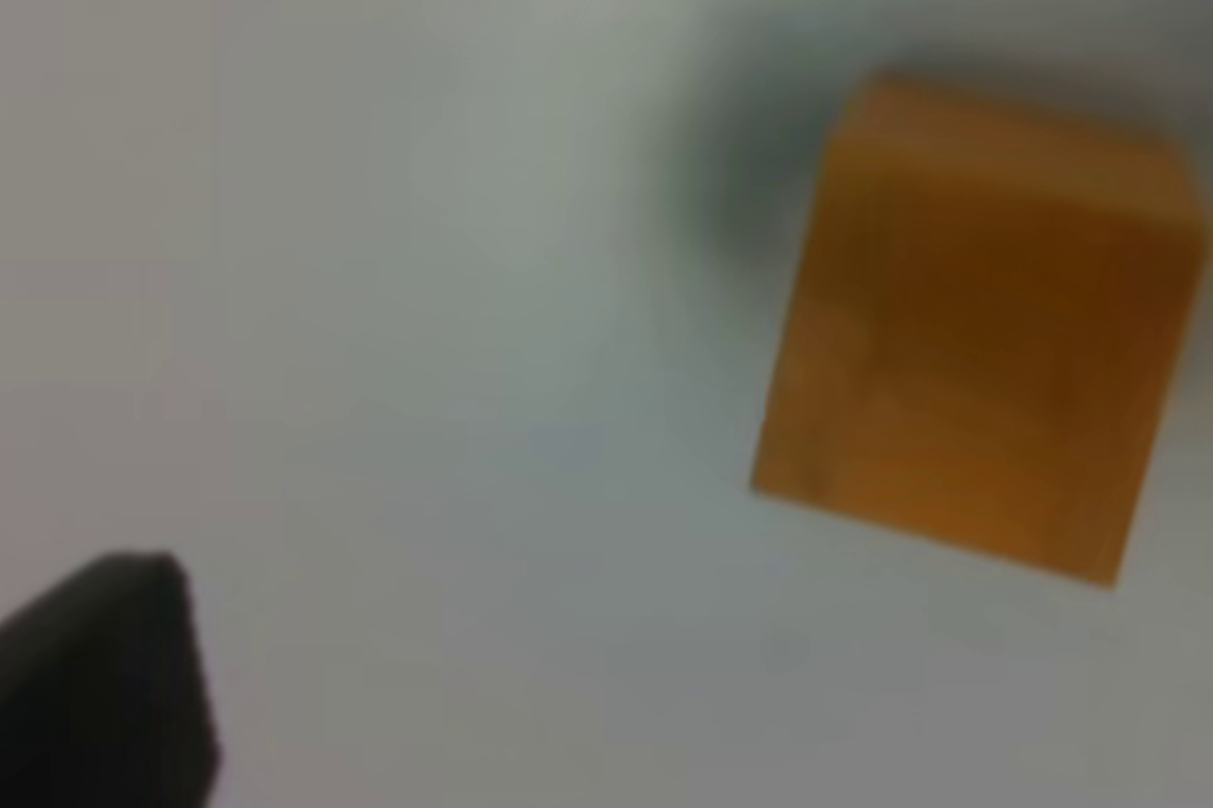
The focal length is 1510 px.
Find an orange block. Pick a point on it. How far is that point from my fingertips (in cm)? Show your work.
Where the fingertips would meet: pixel (818, 617), depth ~ 12.0 cm
Orange block: pixel (1007, 255), depth ~ 14.9 cm
Forward = object depth - fingertip depth = 14.9 - 12.0 = 2.9 cm
Right of the fingertips ~ 2.0 cm
Down from the fingertips ~ -2.8 cm
Straight-line distance = sqrt(forward**2 + right**2 + down**2) = sqrt(2.9**2 + 2.0**2 + (-2.8)**2) = 4.5 cm
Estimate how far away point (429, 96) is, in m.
0.198
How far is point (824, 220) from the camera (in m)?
0.152
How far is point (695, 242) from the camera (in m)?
0.196
